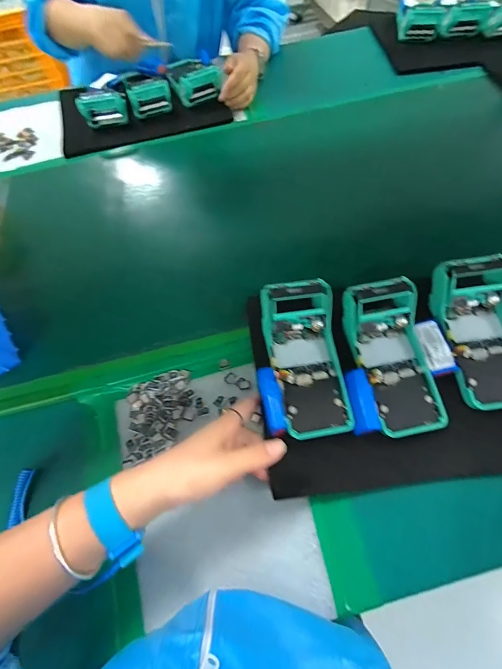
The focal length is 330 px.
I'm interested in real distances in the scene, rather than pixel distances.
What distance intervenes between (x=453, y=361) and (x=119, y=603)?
1.405 feet

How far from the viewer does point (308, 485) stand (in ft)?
1.138

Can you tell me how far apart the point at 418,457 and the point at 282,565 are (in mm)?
184

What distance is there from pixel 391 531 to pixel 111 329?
0.659 metres

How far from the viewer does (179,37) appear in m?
0.745

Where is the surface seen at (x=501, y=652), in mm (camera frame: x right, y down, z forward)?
(514, 654, 678)

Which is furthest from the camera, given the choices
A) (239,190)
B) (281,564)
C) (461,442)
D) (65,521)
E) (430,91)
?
(239,190)

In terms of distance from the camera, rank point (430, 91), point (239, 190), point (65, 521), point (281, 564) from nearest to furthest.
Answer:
1. point (65, 521)
2. point (281, 564)
3. point (430, 91)
4. point (239, 190)

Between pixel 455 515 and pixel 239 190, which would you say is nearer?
pixel 455 515

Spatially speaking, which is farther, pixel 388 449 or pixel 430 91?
pixel 430 91

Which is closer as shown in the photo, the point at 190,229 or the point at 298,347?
the point at 298,347

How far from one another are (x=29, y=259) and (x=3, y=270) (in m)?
0.049

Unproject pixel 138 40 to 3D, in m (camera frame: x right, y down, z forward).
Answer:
(-0.221, -0.576, 0.647)

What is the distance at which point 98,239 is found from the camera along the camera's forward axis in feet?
2.237

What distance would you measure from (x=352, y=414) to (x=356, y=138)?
2.328 feet

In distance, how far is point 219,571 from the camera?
1.117 feet

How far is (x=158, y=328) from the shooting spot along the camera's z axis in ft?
2.794

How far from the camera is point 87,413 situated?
42.5 centimetres

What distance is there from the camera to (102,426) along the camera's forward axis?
41.3cm

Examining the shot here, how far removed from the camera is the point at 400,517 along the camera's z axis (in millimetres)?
346

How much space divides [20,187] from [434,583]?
804 millimetres

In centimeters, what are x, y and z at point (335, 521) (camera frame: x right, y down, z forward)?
(8.9, 19.7, 34.7)

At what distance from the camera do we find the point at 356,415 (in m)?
0.357
